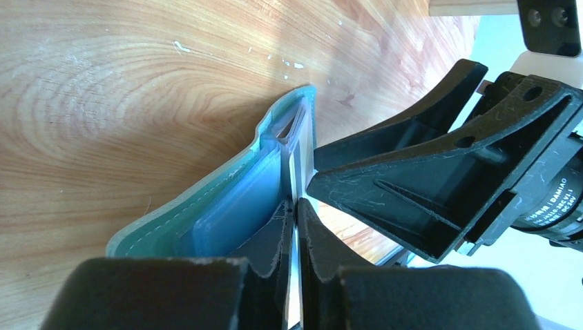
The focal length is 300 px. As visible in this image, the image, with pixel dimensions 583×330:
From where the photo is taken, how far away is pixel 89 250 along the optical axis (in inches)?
4.38

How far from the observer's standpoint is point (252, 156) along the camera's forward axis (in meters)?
0.13

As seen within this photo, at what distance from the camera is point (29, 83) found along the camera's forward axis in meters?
0.09

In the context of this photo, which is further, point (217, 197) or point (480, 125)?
point (480, 125)

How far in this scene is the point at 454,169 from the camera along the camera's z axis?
147 millimetres

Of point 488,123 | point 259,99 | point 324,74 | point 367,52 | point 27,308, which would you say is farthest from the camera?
point 367,52

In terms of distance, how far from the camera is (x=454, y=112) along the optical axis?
0.618 ft

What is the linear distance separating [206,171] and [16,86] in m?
0.07

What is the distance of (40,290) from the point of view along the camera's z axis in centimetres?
10.2

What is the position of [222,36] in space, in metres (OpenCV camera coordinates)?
(-0.031, -0.058, 0.134)

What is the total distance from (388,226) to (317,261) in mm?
102

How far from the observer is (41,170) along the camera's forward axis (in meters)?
0.09

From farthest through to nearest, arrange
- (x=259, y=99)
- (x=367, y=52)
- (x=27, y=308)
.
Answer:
(x=367, y=52) → (x=259, y=99) → (x=27, y=308)

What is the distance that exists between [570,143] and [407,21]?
222mm

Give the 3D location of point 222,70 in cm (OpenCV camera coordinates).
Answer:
(-3.2, -4.4, 13.9)

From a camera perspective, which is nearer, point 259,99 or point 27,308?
point 27,308

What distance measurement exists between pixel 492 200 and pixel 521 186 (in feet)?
0.05

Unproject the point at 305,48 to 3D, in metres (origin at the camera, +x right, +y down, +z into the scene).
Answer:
(0.009, -0.071, 0.183)

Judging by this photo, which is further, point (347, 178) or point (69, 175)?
point (347, 178)

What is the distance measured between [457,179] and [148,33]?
15.4 centimetres

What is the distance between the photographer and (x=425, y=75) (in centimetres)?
39.9

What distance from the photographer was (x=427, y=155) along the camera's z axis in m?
0.14

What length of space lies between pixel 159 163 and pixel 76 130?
33 mm
